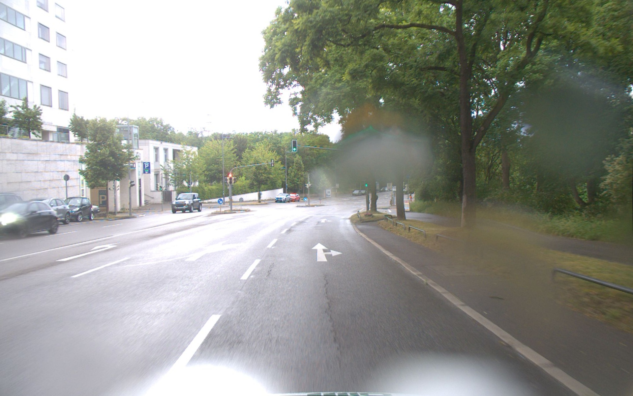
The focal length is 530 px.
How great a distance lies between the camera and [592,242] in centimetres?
1561

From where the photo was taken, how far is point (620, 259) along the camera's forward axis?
11727mm

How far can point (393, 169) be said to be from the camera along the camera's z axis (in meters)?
28.0

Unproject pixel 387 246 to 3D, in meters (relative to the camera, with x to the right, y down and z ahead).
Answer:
(2.05, 1.52, 16.53)

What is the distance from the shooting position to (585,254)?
1287 cm

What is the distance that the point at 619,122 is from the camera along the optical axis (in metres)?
20.8

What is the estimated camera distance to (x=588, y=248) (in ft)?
46.0

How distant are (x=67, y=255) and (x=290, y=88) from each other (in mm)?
17960

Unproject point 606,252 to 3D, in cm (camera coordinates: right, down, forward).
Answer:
(693, 134, 1296)

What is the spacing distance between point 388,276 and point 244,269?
305cm

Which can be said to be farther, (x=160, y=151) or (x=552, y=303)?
(x=160, y=151)

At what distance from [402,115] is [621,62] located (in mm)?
9443

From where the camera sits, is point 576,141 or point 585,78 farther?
point 576,141

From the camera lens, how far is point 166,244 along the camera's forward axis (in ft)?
56.5

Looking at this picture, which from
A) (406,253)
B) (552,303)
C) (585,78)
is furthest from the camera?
(585,78)

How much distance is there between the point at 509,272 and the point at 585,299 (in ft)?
8.85

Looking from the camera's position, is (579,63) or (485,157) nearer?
(579,63)

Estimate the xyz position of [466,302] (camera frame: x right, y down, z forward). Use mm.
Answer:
(2126, 1501, 7805)

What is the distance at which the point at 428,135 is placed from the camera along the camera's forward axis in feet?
107

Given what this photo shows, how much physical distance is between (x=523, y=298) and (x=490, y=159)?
3505cm

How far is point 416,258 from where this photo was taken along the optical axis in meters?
13.0

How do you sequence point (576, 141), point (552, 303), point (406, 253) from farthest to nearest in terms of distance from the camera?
point (576, 141)
point (406, 253)
point (552, 303)

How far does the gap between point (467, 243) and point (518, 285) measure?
4.10m
